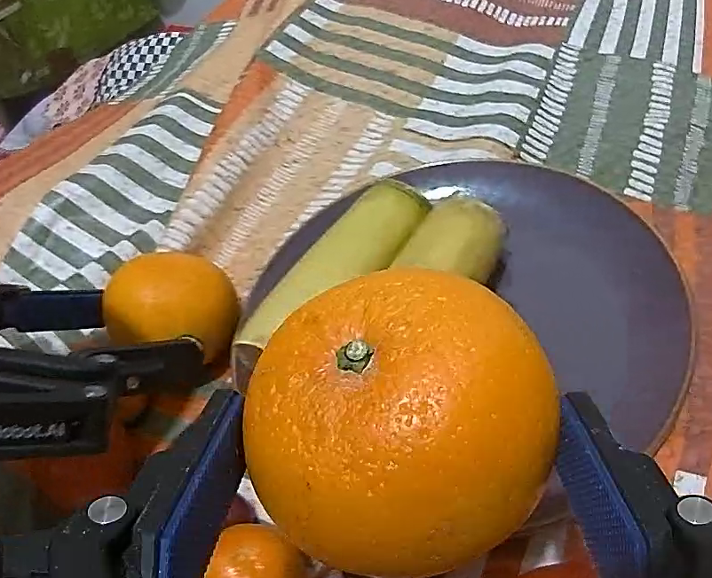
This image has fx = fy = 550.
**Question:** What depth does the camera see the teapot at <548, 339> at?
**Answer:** I can't find the teapot in this picture.

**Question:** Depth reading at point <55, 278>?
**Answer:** 320 mm

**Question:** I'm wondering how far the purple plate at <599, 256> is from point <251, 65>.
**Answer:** 261 mm

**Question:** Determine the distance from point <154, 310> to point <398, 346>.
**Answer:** 152 mm

